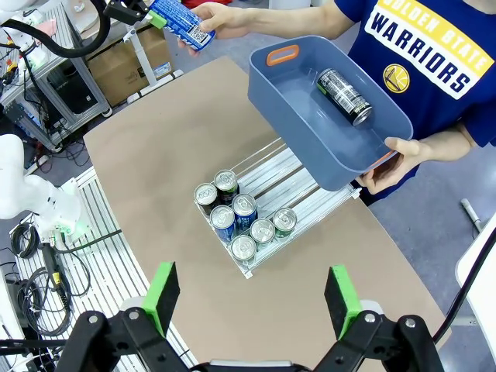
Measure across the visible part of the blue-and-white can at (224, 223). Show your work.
True size: about 4.9 cm
Endpoints: (211, 223), (234, 223)
Size in the image = 234 - 211 = 23 px
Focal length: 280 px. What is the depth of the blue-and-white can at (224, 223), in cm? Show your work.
Depth = focal length * true size / size in the image = 280 * 4.9 / 23 = 59.7 cm
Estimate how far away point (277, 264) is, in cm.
67.9
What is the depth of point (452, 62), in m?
0.391
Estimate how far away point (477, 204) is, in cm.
166.7
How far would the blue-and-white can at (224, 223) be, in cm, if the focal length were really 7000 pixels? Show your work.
Depth = focal length * true size / size in the image = 7000 * 4.9 / 23 = 1491.3 cm
